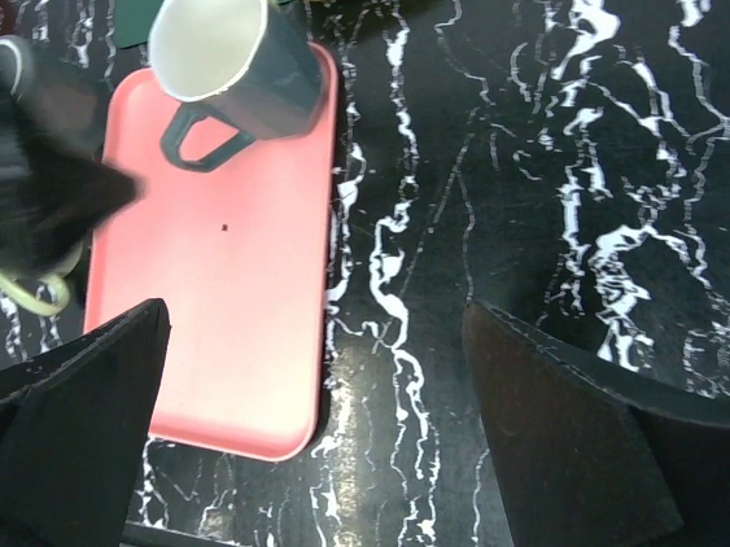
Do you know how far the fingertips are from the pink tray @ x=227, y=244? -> 260 mm
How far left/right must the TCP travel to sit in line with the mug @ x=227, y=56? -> left by 52 mm
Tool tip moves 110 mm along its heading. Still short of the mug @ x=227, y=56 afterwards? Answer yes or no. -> yes
